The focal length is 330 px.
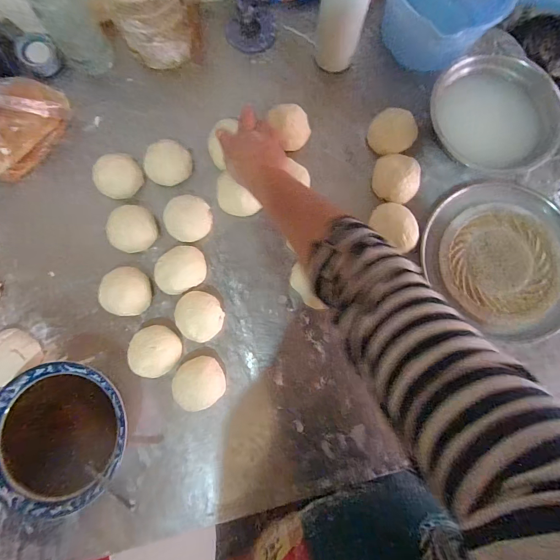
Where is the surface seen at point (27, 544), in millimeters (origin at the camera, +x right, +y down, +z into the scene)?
(-333, 348, 448)

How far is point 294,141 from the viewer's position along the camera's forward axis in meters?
0.50

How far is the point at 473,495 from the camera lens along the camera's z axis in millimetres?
156

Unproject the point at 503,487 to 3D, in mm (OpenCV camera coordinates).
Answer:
(100, 93, 149)

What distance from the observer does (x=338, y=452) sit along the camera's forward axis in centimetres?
46.0

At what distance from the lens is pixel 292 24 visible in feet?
1.81

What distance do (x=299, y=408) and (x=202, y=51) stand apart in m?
0.60

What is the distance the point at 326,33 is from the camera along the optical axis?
471 millimetres

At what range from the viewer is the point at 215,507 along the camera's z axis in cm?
45.5

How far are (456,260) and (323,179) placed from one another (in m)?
0.23

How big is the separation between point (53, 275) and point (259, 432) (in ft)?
1.27

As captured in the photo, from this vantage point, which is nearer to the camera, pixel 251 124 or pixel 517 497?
pixel 517 497

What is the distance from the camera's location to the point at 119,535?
1.481ft

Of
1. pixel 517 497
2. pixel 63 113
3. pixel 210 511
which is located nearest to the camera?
pixel 517 497

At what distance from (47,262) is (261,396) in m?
0.38

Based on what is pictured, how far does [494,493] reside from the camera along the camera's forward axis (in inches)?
5.93

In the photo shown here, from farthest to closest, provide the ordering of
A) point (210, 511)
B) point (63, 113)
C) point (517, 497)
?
point (63, 113), point (210, 511), point (517, 497)

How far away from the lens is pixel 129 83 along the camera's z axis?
533 millimetres

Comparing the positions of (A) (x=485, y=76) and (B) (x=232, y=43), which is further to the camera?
(B) (x=232, y=43)

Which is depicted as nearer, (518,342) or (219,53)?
(518,342)

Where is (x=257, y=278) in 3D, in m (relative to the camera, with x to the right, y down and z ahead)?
(-0.033, -0.002, 0.493)

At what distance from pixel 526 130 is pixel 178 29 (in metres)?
0.55

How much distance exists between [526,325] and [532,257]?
0.337 feet
